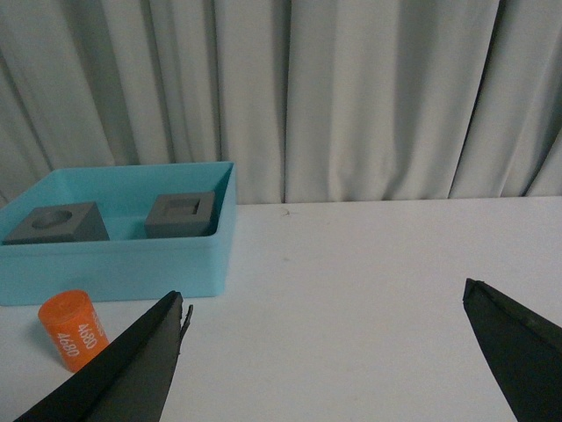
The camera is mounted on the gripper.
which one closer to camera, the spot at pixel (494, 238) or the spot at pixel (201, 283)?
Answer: The spot at pixel (201, 283)
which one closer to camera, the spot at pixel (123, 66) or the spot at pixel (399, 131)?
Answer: The spot at pixel (123, 66)
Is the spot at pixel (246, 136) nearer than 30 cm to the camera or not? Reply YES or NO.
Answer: NO
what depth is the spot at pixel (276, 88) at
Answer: Roughly 58.0 cm
